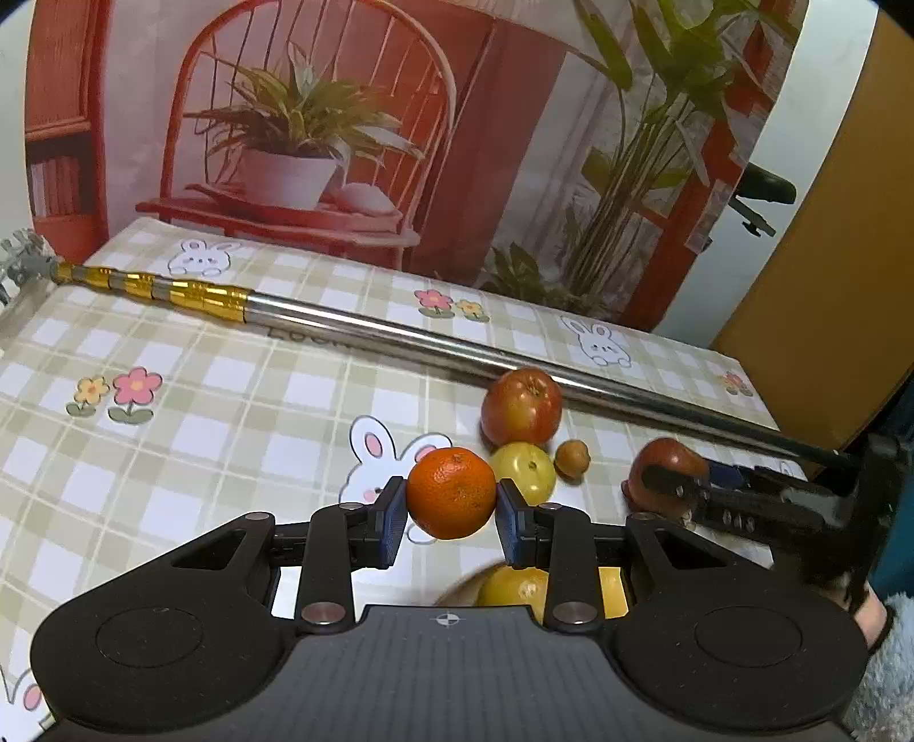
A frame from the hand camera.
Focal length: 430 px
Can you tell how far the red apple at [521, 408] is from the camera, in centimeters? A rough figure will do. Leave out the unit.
29

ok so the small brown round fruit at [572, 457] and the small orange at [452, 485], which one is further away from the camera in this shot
small brown round fruit

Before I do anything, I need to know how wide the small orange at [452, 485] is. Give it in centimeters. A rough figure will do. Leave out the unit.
3

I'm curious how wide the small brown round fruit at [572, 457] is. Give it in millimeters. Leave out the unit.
27

